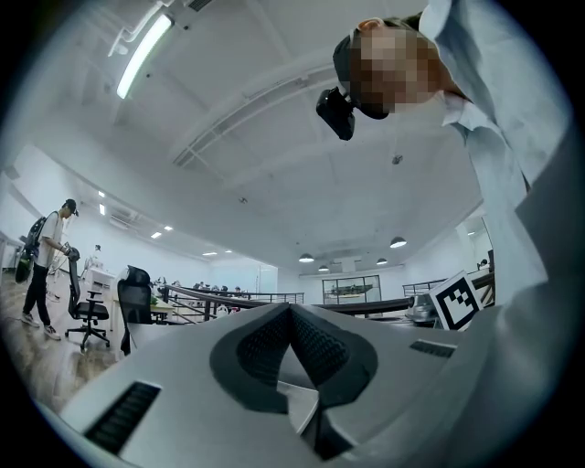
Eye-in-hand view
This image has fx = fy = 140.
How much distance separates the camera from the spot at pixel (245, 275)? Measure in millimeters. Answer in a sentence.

From where the picture was taken, the spot at pixel (245, 275) is about 6257mm away.

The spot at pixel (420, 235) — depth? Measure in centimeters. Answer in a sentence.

The depth of the spot at pixel (420, 235) is 432.2cm.

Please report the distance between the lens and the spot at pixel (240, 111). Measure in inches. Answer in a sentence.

From where the picture was taken, the spot at pixel (240, 111) is about 65.1in away.

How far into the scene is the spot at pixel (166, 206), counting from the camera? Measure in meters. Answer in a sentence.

Relative to the camera, the spot at pixel (166, 206) sits at a depth of 2.204m.

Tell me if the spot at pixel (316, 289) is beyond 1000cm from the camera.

No

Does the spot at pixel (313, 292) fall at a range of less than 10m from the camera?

Yes

